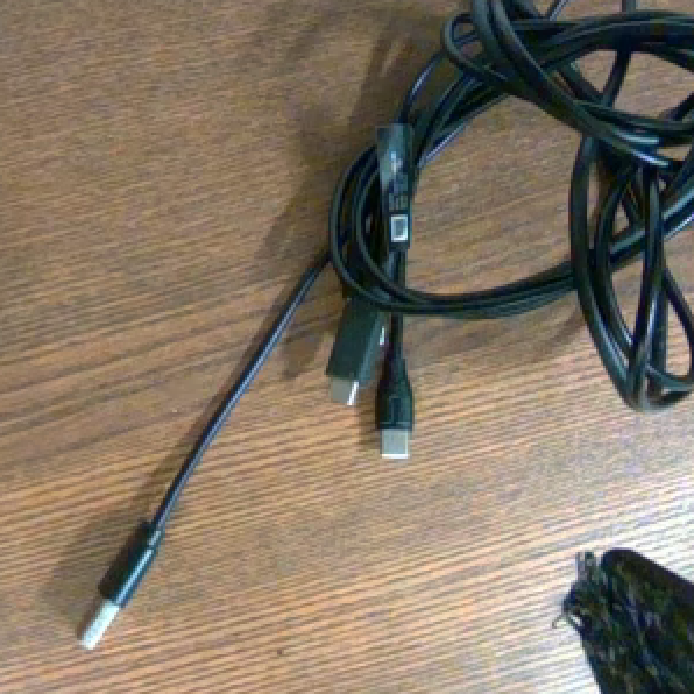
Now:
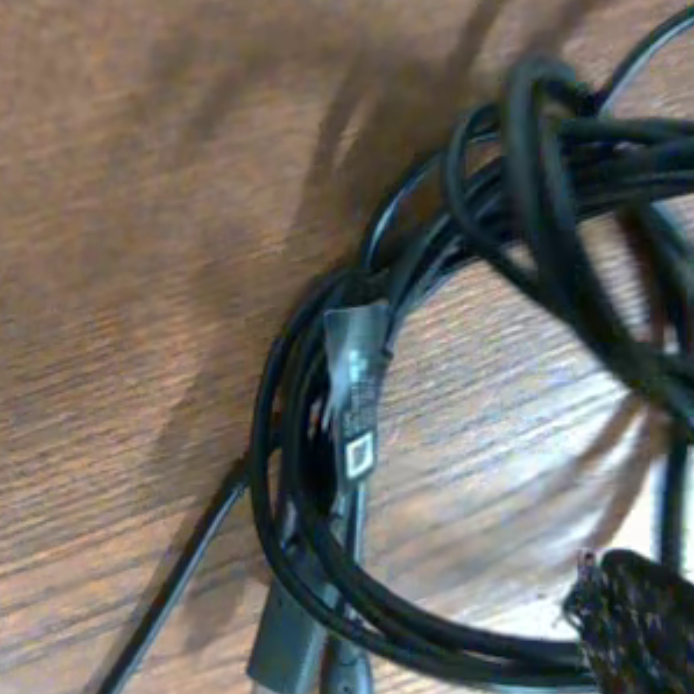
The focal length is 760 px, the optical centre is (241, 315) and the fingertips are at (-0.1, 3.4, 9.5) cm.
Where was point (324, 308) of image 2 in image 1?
[376, 145]
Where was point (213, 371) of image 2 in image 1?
[303, 196]
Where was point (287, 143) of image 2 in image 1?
[350, 61]
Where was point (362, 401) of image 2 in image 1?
[400, 189]
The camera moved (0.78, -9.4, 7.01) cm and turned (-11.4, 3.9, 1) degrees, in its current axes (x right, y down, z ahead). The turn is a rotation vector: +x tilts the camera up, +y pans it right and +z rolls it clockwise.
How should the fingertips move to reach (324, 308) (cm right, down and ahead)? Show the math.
Match in image 1: (376, 145)
Lens distortion: small
Corrected for the turn = (376, 145) rotated by (11.4, -3.9, -1) degrees = (326, -23)
Disparity in y = -23 - 308 = -331 px
Pixels from centre = -23 - 315 = -338 px
Depth = (focal length * move down - pixels from centre * move ahead) / disparity = (760 * (-9.4) - (-338) * 7.01) / (-331) = (-7144 - (-2369.38)) / (-331) = -4774.62 / (-331) = 14.4 cm
Right of the camera = (x - centre x) * depth / focal length = (324 - 241) * 14.4 / 760 = 1.6 cm
Down from the camera = (y - centre y) * depth / focal length = (308 - 315) * 14.4 / 760 = -0.1 cm
From the fingertips = (right, down, depth) - fingertips = (1.6, -0.1, 14.4) - (-0.1, 3.4, 9.5) = (1.7, -3.5, 4.9) cm
Between the fingers? no
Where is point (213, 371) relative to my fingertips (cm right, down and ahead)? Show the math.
Match in image 1: (303, 196)
Lens distortion: small
Corrected for the turn = (303, 196) rotated by (11.4, -3.9, -1) degrees = (249, 34)
Disparity in y = 34 - 371 = -337 px
Pixels from centre = 34 - 315 = -281 px
Depth = (focal length * move down - pixels from centre * move ahead) / disparity = (760 * (-9.4) - (-281) * 7.01) / (-337) = (-7144 - (-1969.81)) / (-337) = -5174.19 / (-337) = 15.4 cm
Right of the camera = (x - centre x) * depth / focal length = (213 - 241) * 15.4 / 760 = -0.6 cm
Down from the camera = (y - centre y) * depth / focal length = (371 - 315) * 15.4 / 760 = 1.1 cm
From the fingertips = (right, down, depth) - fingertips = (-0.6, 1.1, 15.4) - (-0.1, 3.4, 9.5) = (-0.5, -2.3, 5.9) cm
Between the fingers? no
